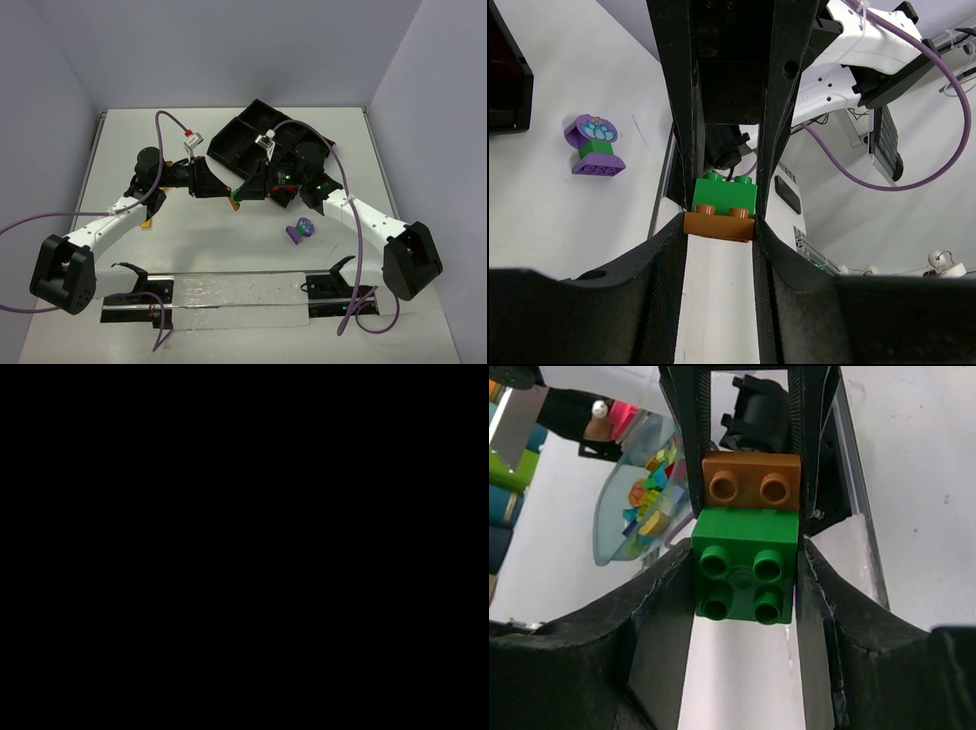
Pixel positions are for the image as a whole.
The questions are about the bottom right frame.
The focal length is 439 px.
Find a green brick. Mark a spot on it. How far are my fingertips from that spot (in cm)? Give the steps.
Where the fingertips would meet: pixel (746, 546), depth: about 14.9 cm
Green brick: pixel (744, 568), depth: about 13.4 cm
Ahead = object depth - fingertip depth = 13.4 - 14.9 = -1.5 cm
Right of the fingertips: about 0.0 cm
Down from the fingertips: about 0.5 cm
Distance = sqrt(ahead^2 + right^2 + down^2) = sqrt((-1.5)^2 + 0.0^2 + 0.5^2) = 1.6 cm
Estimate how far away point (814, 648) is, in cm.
8.4
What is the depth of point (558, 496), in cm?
188.2
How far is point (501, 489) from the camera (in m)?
2.12
